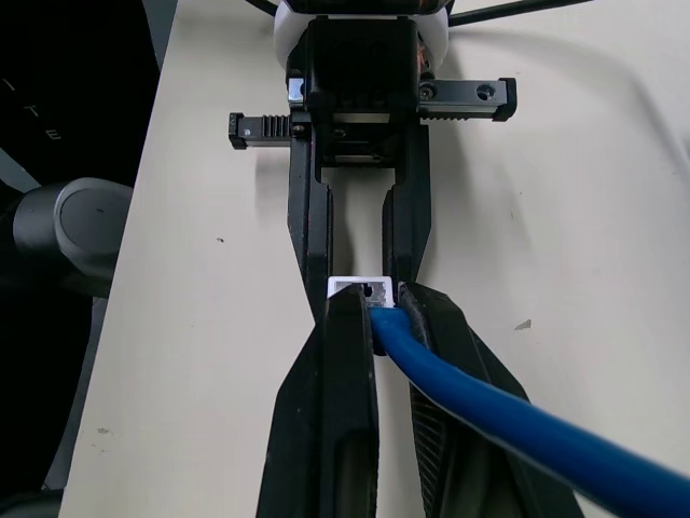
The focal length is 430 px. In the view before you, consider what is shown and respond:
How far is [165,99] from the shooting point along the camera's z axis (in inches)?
8.53

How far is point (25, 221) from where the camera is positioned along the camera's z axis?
0.287 meters

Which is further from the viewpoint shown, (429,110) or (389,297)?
(429,110)

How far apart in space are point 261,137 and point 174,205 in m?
0.059

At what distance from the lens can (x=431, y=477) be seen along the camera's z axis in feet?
0.228

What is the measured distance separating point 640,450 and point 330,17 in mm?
175

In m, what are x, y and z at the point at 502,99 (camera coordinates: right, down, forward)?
(0.054, -0.053, 0.141)

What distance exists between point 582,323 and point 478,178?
0.234 feet

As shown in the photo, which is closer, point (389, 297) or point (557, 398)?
point (389, 297)

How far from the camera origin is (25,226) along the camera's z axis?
0.940 ft

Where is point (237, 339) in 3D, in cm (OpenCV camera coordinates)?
(-4.0, 3.1, 16.6)

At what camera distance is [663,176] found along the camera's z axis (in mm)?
179

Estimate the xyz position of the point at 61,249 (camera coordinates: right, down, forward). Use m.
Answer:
(-0.189, -0.006, 0.288)

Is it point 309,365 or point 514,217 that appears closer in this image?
point 309,365

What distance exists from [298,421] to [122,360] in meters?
0.132

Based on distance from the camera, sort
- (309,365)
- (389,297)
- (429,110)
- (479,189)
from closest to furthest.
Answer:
(309,365) < (389,297) < (429,110) < (479,189)

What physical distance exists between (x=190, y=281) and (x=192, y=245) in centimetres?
1.6

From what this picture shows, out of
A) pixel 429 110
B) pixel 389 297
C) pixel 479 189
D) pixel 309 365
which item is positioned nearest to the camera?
pixel 309 365

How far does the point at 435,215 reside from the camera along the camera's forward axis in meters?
0.179

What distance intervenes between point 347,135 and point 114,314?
11.9 cm

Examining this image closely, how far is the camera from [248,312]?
169 mm

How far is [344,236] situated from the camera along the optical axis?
17.8 centimetres

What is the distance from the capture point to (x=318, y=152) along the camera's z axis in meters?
0.151
